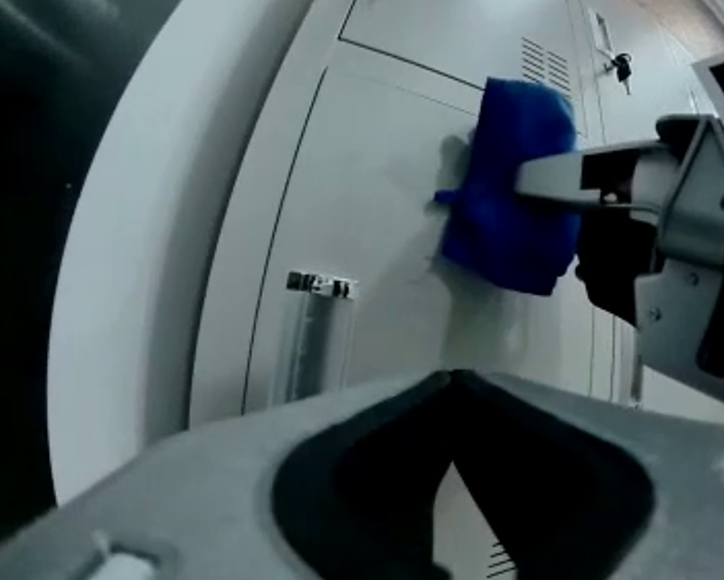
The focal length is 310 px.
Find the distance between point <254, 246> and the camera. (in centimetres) The depth is 18.7 cm.
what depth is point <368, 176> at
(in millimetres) 199 mm or so.
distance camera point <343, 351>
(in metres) The depth is 0.192 m.
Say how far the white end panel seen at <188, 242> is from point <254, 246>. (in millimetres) The distance is about 41 mm.
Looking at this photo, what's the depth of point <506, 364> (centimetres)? 20.9 cm from the camera.
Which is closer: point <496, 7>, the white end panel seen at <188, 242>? The white end panel seen at <188, 242> sits closer.
